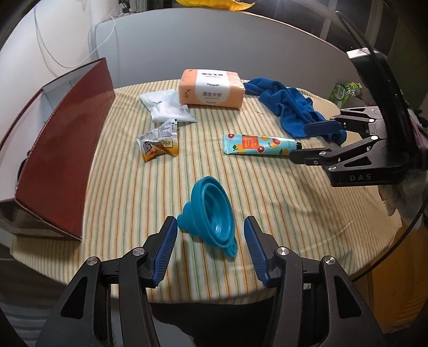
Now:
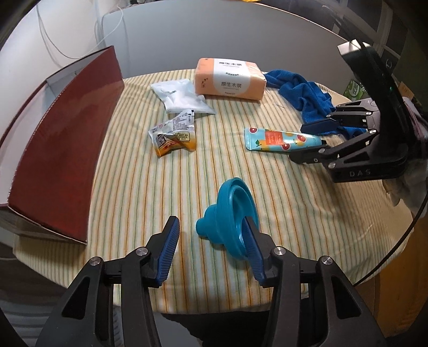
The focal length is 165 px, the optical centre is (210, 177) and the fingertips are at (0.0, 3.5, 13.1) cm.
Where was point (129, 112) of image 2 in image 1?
[120, 120]
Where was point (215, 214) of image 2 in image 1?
[191, 209]
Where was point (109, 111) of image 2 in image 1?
[101, 120]
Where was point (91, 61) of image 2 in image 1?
[85, 73]
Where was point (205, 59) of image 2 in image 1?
[189, 70]
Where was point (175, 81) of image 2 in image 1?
[162, 92]
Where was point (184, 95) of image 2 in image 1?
[169, 105]
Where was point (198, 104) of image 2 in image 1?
[181, 113]
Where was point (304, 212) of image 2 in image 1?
[278, 209]
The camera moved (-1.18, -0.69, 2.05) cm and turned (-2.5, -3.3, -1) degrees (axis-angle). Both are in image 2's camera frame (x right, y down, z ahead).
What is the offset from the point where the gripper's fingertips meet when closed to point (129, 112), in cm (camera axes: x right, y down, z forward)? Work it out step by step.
Match in image 1: (120, 120)
Lens distortion: too large to triangulate
Depth ~ 22.4 cm
Right of the camera ~ -12.8 cm
Down from the camera ~ -10.3 cm
From the fingertips = (right, down, depth) - fingertips = (-12.8, -10.3, 22.4) - (0.0, 3.5, 13.1) = (-12.8, -13.8, 9.3) cm
Would the fingertips close on that exact spot? no
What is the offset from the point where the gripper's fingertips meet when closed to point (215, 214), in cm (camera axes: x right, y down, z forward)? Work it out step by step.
Match in image 1: (191, 209)
Lens distortion: too large to triangulate
Depth ~ 10.6 cm
Right of the camera = (x - centre x) * depth / focal length = (215 - 210) * 10.6 / 165 = 0.3 cm
Down from the camera = (y - centre y) * depth / focal length = (214 - 177) * 10.6 / 165 = 2.4 cm
From the fingertips = (right, down, depth) - fingertips = (0.3, 2.4, 10.6) - (0.0, 3.5, 13.1) = (0.3, -1.1, -2.5) cm
Would the fingertips close on that exact spot? maybe
